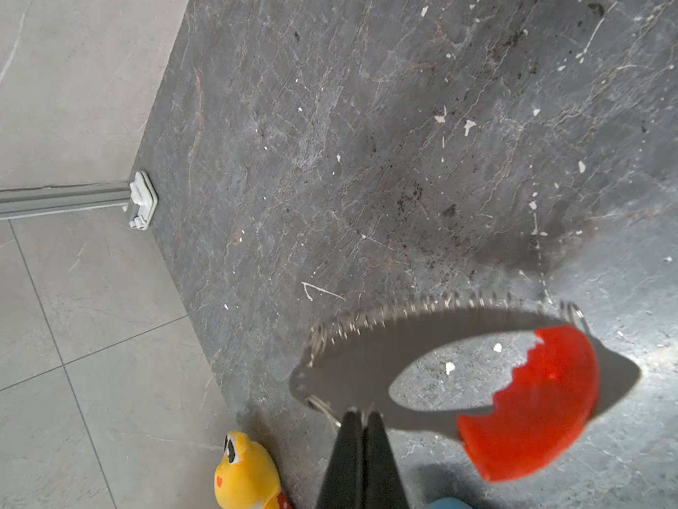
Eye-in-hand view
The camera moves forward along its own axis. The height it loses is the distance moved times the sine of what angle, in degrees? 46
